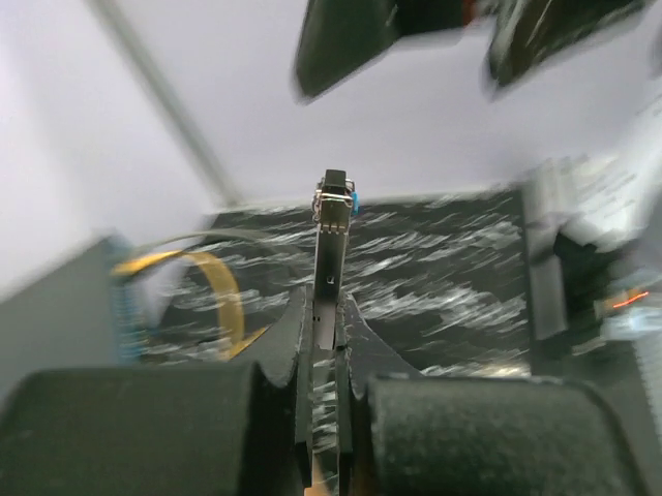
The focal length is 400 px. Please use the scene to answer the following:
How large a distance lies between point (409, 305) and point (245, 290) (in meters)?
0.341

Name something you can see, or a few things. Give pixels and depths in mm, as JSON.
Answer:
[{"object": "plug", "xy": [331, 238], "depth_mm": 115}]

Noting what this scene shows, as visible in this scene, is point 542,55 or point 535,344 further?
point 535,344

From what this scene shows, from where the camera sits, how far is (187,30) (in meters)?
0.748

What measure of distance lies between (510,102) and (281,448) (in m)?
0.792

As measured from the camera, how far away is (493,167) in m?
0.831

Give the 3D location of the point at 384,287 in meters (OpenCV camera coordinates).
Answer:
(0.092, 0.064, 0.720)

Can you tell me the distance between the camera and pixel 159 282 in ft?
2.837

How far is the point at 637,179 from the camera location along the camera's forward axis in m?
0.441

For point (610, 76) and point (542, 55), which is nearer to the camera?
point (542, 55)

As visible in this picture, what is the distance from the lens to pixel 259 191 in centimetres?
104.4

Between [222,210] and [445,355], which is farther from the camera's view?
[222,210]

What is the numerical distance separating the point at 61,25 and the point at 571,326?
3.097 ft

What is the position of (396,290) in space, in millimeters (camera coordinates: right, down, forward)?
(112, 68, 707)

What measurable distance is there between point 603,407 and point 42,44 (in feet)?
2.843

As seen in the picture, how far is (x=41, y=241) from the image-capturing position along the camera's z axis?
64.1cm

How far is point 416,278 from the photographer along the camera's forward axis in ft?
2.329

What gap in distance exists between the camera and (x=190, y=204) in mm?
958
